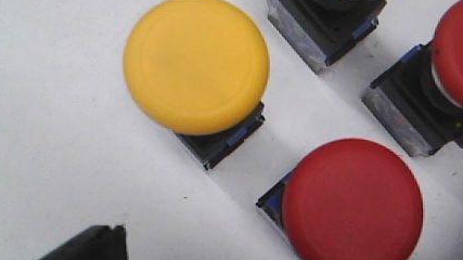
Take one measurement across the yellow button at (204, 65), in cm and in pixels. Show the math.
Real size ≈ 3.8 cm
Endpoints: (124, 65), (268, 65)
Apparent size = 268 - 124 = 144 px
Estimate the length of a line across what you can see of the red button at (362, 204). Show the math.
Real size ≈ 3.7 cm
Endpoints: (296, 249), (411, 172)
Apparent size = √((411 - 296)² + (249 - 172)²) = 138 px
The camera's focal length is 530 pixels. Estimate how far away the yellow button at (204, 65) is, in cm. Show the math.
Depth = focal length · real size / apparent size = 530 · 3.8 / 144 = 14.0 cm
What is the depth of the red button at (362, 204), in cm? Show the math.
Depth = focal length · real size / apparent size = 530 · 3.7 / 138 = 14.2 cm
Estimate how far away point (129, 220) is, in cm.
20.2
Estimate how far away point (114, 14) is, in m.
0.216
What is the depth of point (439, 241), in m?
0.220
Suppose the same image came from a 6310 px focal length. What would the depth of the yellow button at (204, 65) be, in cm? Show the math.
Depth = focal length · real size / apparent size = 6310 · 3.8 / 144 = 166.5 cm
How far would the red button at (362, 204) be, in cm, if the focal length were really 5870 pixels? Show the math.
Depth = focal length · real size / apparent size = 5870 · 3.7 / 138 = 157.4 cm
